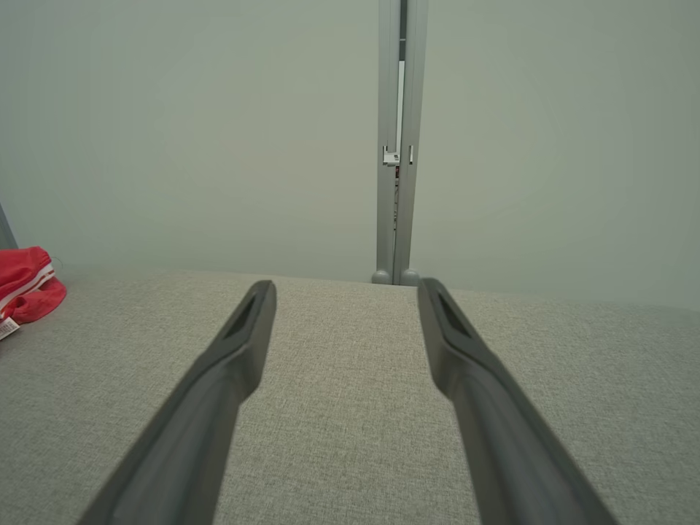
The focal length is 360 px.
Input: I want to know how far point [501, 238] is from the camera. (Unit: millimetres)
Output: 664 millimetres
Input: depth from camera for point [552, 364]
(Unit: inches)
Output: 12.2 inches
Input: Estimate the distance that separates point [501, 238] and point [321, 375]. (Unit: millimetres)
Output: 497 millimetres
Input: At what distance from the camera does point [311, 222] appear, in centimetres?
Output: 69.4 centimetres
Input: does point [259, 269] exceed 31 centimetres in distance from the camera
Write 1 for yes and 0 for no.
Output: 1
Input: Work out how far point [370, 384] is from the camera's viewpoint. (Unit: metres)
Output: 0.281 metres
